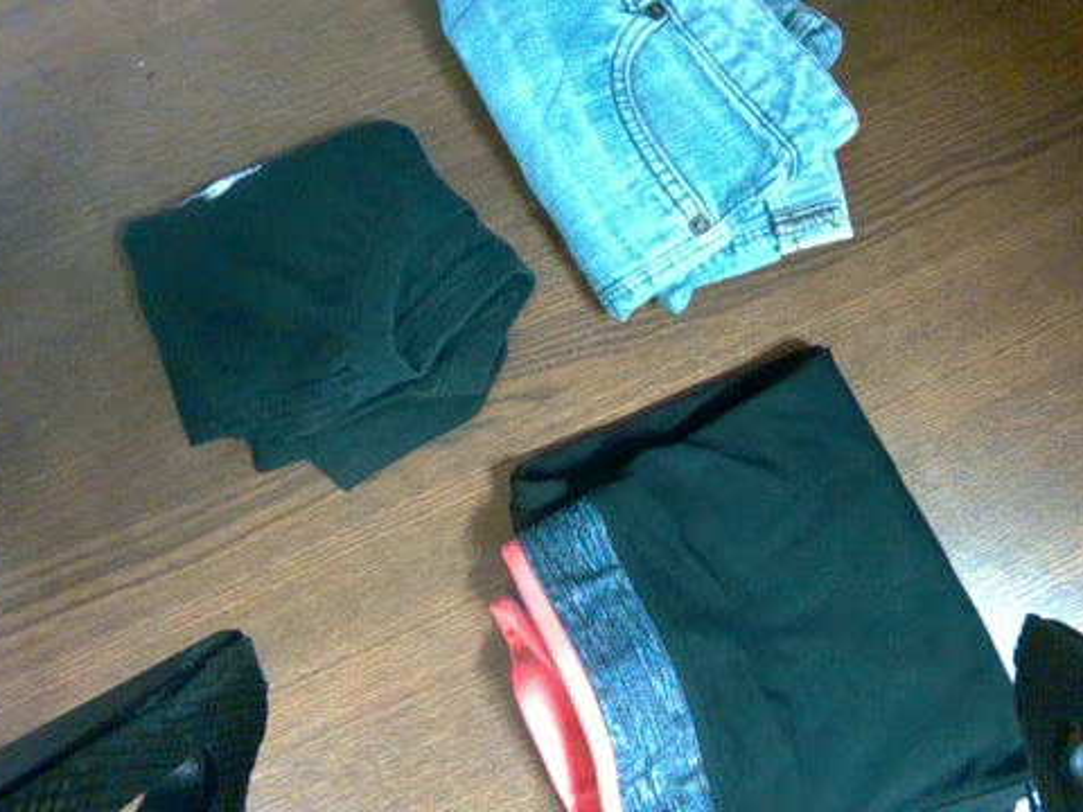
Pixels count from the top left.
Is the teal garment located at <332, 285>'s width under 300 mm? yes
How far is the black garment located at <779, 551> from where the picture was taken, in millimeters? 335 mm
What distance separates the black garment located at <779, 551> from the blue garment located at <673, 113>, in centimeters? 21.3 cm
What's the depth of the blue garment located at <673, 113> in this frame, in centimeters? 35.1 cm
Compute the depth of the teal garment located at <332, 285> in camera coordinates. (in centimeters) 33.6 cm
